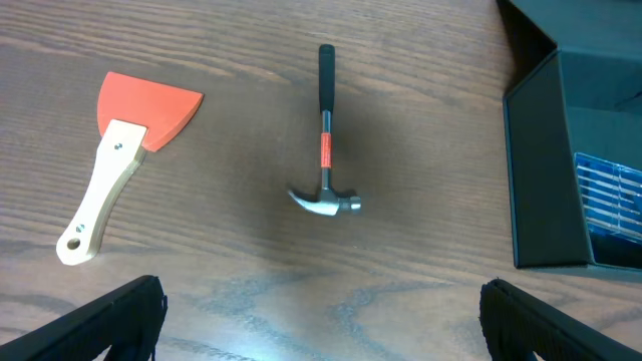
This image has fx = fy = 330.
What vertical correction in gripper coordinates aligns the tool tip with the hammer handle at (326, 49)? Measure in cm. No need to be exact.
5 centimetres up
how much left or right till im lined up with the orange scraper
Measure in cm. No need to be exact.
17 centimetres to the left
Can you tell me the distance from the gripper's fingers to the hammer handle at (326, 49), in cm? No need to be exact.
about 30 centimetres
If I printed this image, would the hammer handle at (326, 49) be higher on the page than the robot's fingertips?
yes
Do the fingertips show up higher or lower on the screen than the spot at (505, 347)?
higher
